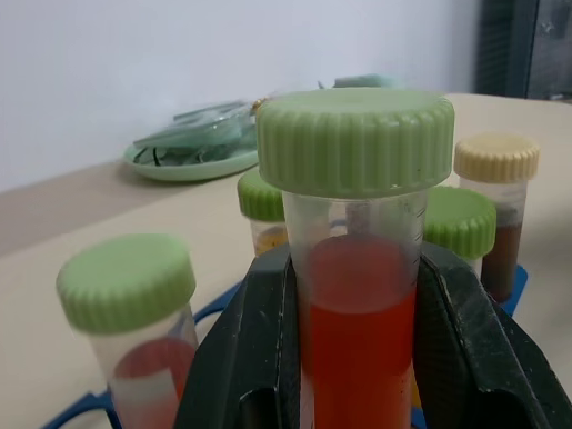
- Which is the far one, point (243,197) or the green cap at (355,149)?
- point (243,197)
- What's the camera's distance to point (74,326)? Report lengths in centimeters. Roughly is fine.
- 12 centimetres
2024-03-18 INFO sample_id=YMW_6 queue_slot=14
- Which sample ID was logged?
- Sample ID YMW_6
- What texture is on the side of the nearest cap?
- It has vertical ridges all around its side.
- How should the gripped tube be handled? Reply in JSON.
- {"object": "gripped tube", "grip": "hold the body firmly but gently", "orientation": "keep upright", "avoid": "squeezing hard or tilting"}
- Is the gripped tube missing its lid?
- No, the gripped tube has a lid on.
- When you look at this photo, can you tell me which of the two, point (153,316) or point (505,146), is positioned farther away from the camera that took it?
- point (505,146)
